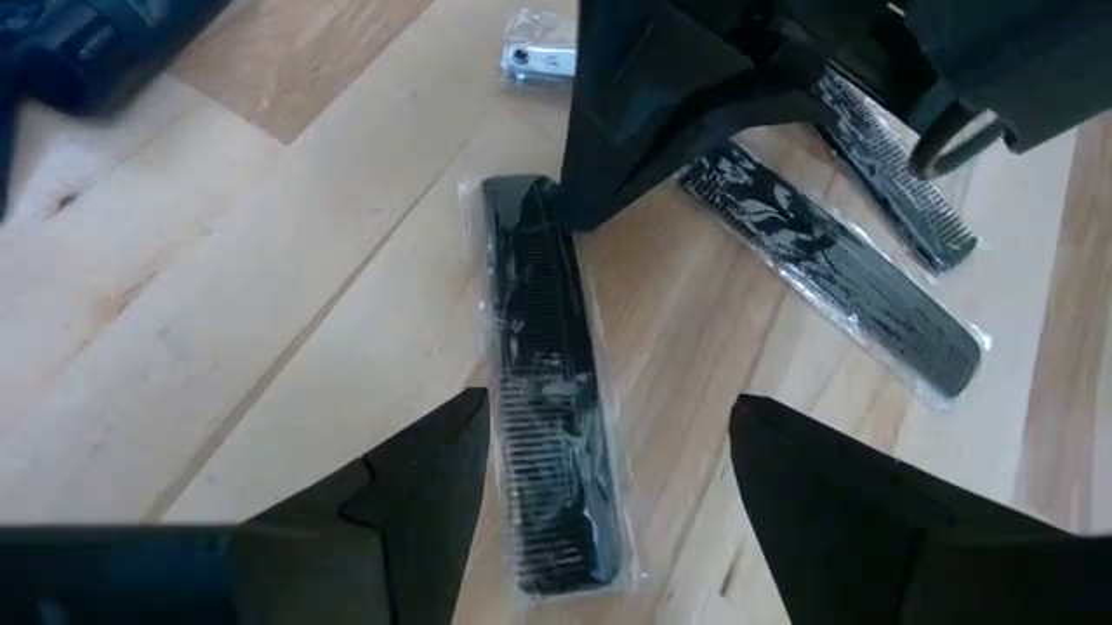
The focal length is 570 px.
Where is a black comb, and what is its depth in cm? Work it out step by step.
Pixel: (558, 474)
Endpoints: (497, 389), (596, 378)
Size in the image = sqrt((596 - 497)^2 + (389 - 378)^2) = 100 px
True size: about 3.0 cm
Depth = focal length * true size / size in the image = 570 * 3.0 / 100 = 17.1 cm
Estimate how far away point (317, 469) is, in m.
0.146
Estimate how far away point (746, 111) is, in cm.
16.4
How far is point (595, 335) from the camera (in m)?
0.176
